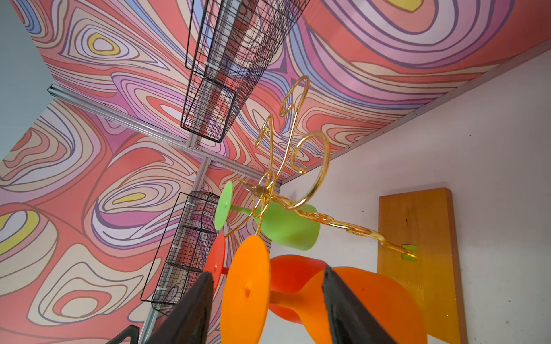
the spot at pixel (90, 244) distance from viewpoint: 63.0 cm
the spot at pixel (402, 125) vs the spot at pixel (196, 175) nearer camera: the spot at pixel (402, 125)
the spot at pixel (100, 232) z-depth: 64.9 cm
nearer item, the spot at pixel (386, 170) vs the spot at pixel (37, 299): the spot at pixel (386, 170)
